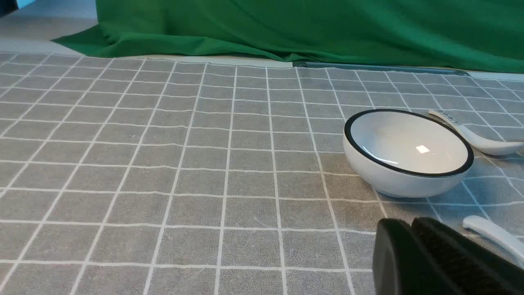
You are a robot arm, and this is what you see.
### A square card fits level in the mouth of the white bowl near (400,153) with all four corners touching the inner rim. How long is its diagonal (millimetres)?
104

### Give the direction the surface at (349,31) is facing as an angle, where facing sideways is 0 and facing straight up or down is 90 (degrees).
1

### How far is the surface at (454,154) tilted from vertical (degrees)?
39

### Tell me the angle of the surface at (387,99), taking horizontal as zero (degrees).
0

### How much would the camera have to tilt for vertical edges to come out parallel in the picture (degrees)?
34

